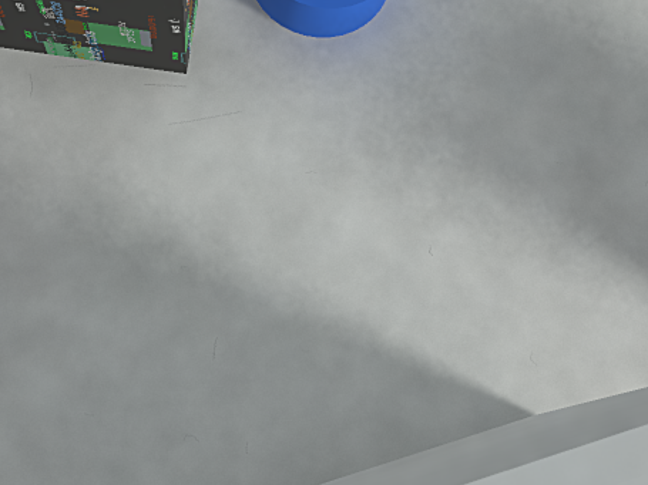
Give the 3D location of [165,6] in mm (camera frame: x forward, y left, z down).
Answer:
(644, 101, -152)

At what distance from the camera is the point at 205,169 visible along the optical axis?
730 mm

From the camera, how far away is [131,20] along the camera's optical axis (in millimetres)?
669

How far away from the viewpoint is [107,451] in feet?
2.216

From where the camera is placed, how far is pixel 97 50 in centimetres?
72.2

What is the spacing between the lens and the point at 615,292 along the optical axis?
2.435ft

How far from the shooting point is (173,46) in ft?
2.300

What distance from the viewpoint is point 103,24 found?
26.76 inches

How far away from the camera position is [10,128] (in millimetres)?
721

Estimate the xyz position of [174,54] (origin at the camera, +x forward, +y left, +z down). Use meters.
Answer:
(0.715, 0.106, -0.134)

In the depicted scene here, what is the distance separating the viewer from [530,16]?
2.589ft

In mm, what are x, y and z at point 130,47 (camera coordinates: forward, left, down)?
(711, 137, -138)
